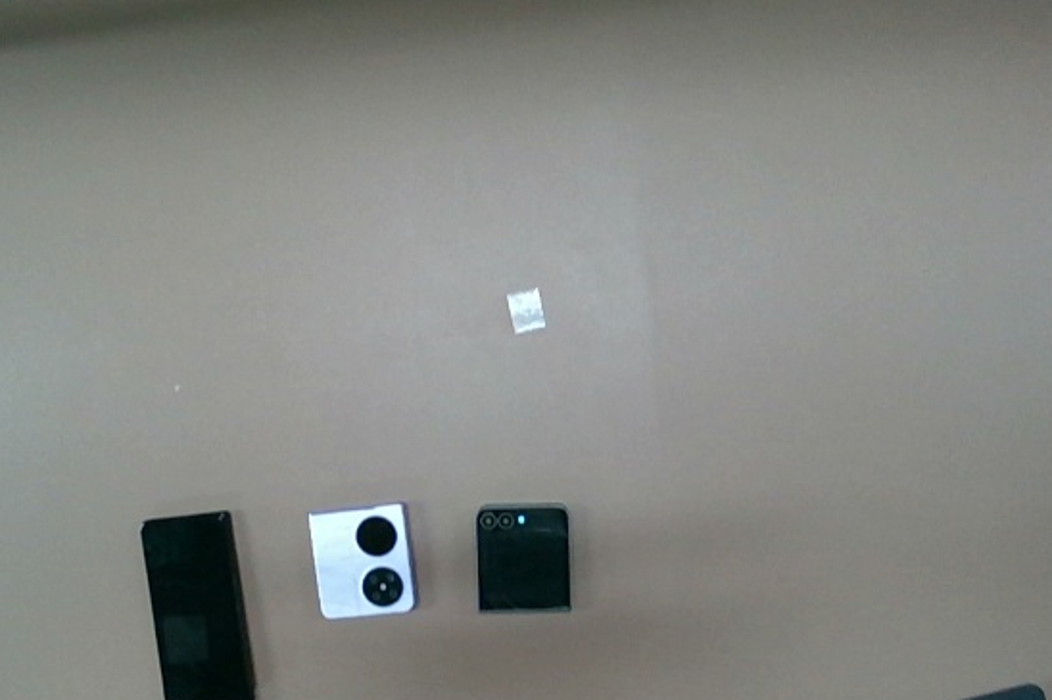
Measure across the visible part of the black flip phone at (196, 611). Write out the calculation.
Actual size ≈ 7.2 cm
Edges: (155, 618), (242, 605)
Size in pixels = √((242 − 155)² + (618 − 605)²) = 88 px
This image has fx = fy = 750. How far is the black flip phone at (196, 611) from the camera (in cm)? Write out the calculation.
Distance from the camera = focal length × actual size / size in pixels = 750 × 7.2 / 88 = 61.4 cm
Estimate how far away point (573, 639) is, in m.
0.586
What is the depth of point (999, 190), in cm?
54.0
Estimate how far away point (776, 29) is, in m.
0.536
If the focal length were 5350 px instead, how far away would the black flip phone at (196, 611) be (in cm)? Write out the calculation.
Distance from the camera = focal length × actual size / size in pixels = 5350 × 7.2 / 88 = 437.7 cm
